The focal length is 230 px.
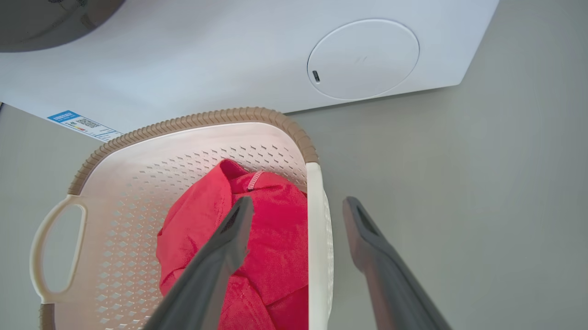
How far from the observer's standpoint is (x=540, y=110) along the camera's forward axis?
221 mm

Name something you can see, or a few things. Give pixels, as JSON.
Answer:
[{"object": "white washing machine", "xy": [229, 55]}, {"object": "round cover", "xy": [363, 58]}]

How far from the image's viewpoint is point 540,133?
0.218m
